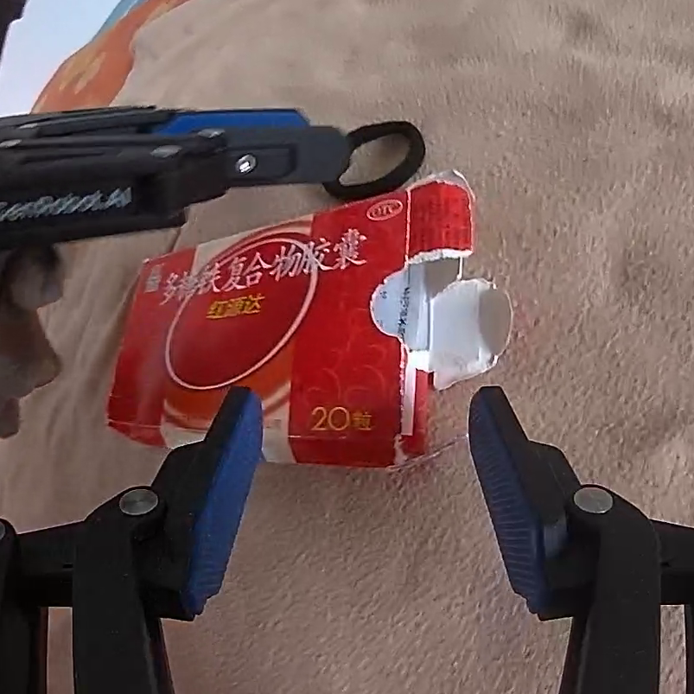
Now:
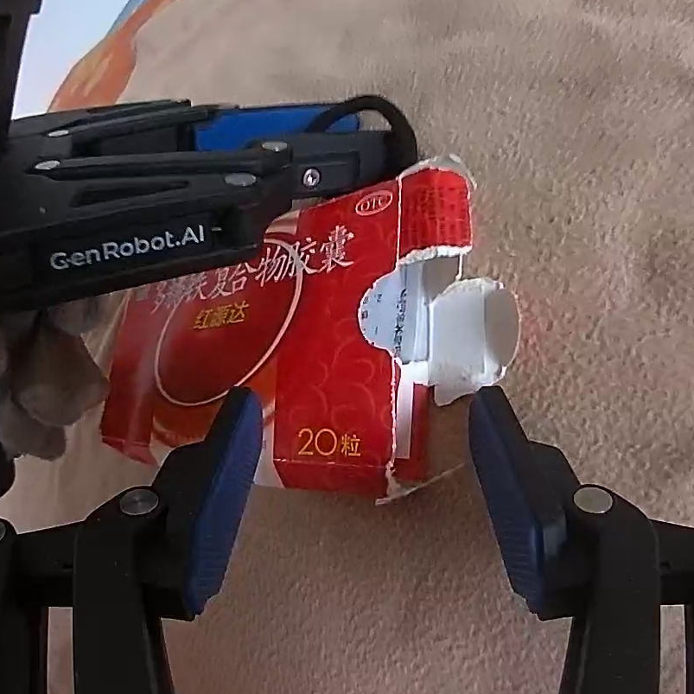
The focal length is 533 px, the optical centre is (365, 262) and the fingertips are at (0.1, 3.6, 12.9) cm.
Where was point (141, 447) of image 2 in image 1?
[150, 429]
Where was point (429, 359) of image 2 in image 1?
[429, 349]
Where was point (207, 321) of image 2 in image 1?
[222, 311]
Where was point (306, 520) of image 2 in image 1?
[313, 495]
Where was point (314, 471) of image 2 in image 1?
[326, 445]
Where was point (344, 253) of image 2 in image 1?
[357, 253]
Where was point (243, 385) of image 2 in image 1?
[254, 375]
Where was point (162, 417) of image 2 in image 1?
[173, 401]
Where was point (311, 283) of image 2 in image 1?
[326, 279]
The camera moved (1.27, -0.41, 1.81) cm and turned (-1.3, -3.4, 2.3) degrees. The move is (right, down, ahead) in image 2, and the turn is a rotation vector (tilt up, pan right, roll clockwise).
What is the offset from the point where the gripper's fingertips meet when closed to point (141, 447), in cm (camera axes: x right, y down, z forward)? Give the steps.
In image 1: (150, 429)
Lens distortion: too large to triangulate
Depth by eye ~ 16.9 cm
Right of the camera ~ -7.9 cm
Down from the camera ~ 6.5 cm
Offset = (right, down, depth) - fingertips = (-7.9, 6.5, 16.9) - (0.1, 3.6, 12.9) = (-8.0, 2.9, 4.0) cm
If I closed now, would that point be between the fingertips? no
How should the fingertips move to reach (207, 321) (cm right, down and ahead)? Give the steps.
In image 1: (222, 311)
Lens distortion: small
Without the rotation = (222, 311) rotated by (1.3, 3.4, -2.3) degrees = (257, 303)
Parallax in x = 257 - 207 = 50 px
Pixels from centre = 257 - 365 = -108 px
Depth = (focal length * move right - pixels from centre * move ahead) / parallax = (533 * 1.27 - (-108) * 1.81) / 50 = (676.91 - (-195.48)) / 50 = 872.39 / 50 = 17.4 cm
Right of the camera ~ -5.3 cm
Down from the camera ~ 2.0 cm
Offset = (right, down, depth) - fingertips = (-5.3, 2.0, 17.4) - (0.1, 3.6, 12.9) = (-5.4, -1.6, 4.5) cm
If I closed now, would that point be between the fingertips? no
